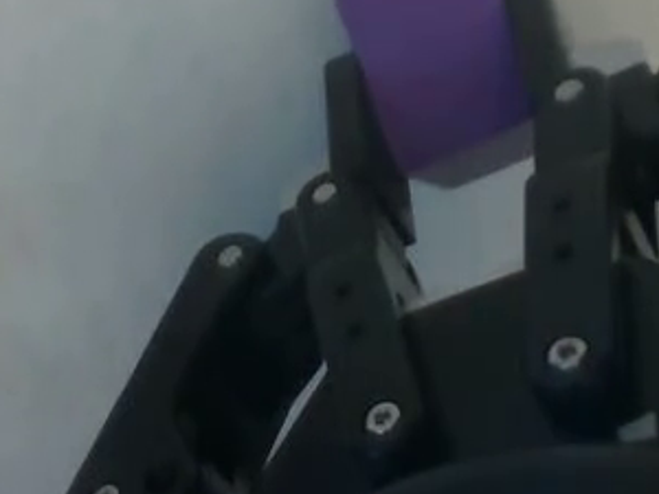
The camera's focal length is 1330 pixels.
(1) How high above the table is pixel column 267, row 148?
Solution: approx. 0.0 inches
